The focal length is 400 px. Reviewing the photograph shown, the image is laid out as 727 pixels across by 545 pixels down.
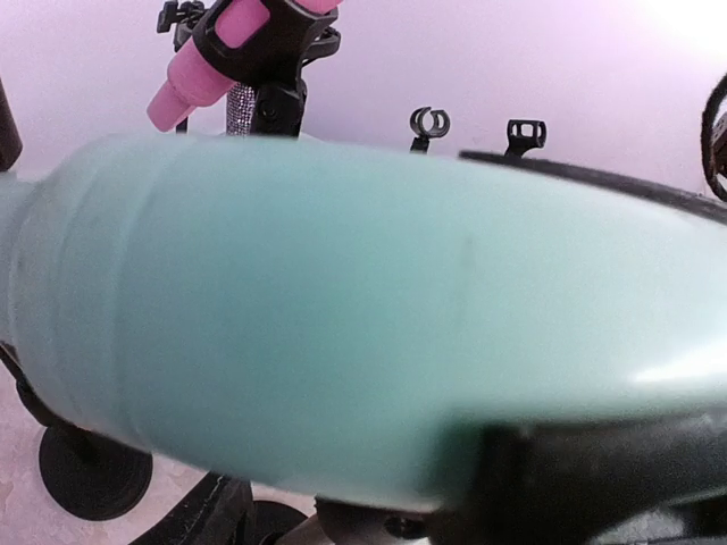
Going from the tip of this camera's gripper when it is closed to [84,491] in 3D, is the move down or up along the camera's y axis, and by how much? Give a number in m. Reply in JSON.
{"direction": "down", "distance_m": 0.128}

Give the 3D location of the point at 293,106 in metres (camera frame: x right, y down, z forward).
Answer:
(-0.030, -0.071, 0.158)

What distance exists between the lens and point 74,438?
225 millimetres

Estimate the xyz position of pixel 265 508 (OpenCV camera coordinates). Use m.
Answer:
(-0.084, 0.198, 0.292)

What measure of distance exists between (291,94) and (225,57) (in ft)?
0.11

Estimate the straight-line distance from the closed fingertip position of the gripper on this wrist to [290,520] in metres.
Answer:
0.26

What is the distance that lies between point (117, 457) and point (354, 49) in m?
0.76

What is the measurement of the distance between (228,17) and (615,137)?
734mm

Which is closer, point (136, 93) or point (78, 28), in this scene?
point (78, 28)

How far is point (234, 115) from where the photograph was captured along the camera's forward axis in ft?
0.75

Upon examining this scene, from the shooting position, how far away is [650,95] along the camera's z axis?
54.3cm

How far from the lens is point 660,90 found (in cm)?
52.7

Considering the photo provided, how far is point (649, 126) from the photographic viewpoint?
578mm

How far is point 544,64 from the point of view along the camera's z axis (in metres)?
0.60

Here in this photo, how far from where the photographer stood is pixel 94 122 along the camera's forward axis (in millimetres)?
420

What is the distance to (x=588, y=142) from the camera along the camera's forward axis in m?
0.65

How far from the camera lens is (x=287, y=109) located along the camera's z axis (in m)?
0.16

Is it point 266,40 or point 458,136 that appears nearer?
point 266,40

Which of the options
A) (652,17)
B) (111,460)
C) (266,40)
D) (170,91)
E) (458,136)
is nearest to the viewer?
(266,40)

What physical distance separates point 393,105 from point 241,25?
0.68 metres

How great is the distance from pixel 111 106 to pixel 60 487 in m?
0.46

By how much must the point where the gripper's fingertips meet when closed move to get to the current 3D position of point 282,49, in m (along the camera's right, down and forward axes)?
(-0.034, -0.138, 0.044)

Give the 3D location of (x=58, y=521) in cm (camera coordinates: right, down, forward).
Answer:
(-25.6, 20.8, 22.0)

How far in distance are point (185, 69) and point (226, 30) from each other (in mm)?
31

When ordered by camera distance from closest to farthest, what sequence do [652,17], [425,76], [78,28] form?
[78,28]
[652,17]
[425,76]

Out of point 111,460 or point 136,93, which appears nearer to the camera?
point 111,460

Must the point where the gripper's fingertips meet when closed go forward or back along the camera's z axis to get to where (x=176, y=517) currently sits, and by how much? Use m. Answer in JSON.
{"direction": "back", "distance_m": 0.032}
